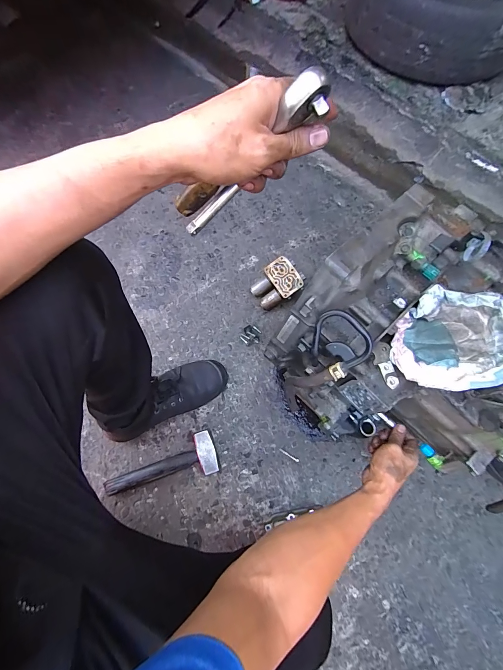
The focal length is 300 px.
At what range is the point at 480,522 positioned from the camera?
649 mm

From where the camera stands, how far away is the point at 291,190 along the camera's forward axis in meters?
0.947

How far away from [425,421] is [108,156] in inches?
22.22

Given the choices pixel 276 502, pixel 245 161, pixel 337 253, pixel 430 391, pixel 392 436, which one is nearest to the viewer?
pixel 245 161

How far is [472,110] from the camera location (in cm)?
108.7

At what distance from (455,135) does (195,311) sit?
110.0cm

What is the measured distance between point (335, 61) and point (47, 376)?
151.1 cm

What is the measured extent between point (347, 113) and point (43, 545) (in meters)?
1.463

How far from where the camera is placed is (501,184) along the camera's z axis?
3.304 feet

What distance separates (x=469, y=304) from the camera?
419mm

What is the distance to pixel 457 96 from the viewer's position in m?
1.097

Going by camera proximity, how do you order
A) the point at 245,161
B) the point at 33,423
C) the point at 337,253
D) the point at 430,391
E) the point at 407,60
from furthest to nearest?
the point at 407,60 → the point at 430,391 → the point at 337,253 → the point at 33,423 → the point at 245,161

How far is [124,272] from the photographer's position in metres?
0.844

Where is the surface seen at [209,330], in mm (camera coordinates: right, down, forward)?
(-110, -11, 796)

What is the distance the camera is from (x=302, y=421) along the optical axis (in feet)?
2.383

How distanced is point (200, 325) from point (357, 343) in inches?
18.16

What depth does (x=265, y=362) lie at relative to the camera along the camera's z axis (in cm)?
77.2

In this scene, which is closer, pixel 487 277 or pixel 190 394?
pixel 487 277

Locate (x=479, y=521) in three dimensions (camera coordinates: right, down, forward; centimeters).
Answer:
(48.9, 40.0, 65.0)

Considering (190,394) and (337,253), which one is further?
(190,394)

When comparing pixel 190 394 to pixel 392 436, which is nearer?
pixel 392 436

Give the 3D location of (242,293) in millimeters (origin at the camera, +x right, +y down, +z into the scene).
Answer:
(-24, -113, 833)

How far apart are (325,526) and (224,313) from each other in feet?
1.786
